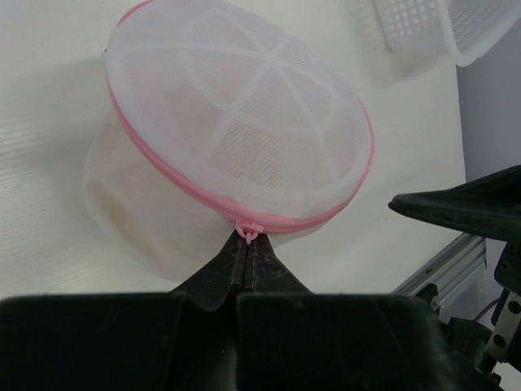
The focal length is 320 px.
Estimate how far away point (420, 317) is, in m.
0.032
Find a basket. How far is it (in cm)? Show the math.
Pixel: (461, 28)
Edge pixels: (384, 33), (505, 33)
Size in pixels = 505 - 384 = 121 px
Actual size ~ 15.9 cm
Depth = focal length * actual size / size in pixels = 320 * 15.9 / 121 = 42.0 cm
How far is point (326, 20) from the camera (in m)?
0.391
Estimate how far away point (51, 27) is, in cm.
24.1
